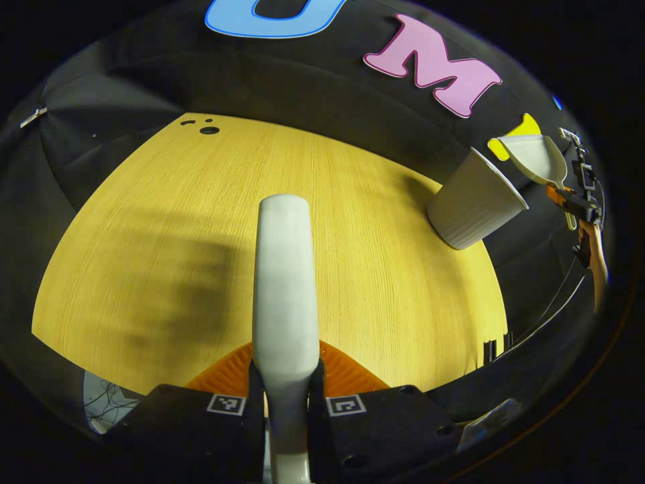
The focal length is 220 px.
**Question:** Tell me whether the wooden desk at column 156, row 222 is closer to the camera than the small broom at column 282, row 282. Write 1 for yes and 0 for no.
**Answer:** 0

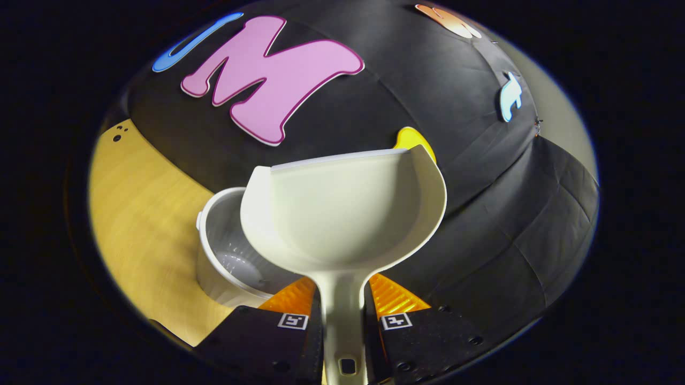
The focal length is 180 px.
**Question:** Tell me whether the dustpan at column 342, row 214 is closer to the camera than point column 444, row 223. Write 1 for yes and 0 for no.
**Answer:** 1

